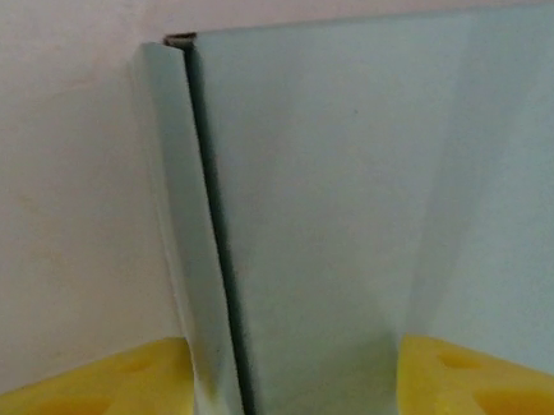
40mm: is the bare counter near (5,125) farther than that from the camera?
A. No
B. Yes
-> B
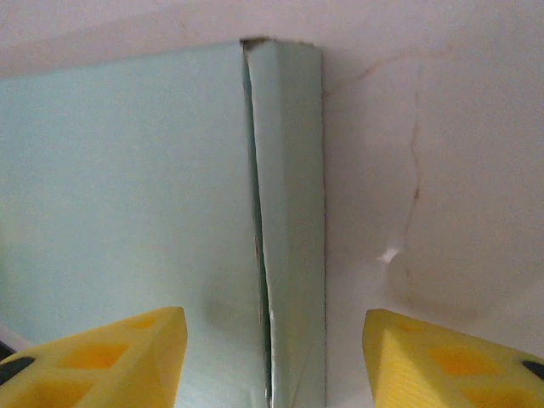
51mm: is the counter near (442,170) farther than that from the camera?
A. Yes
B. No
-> A
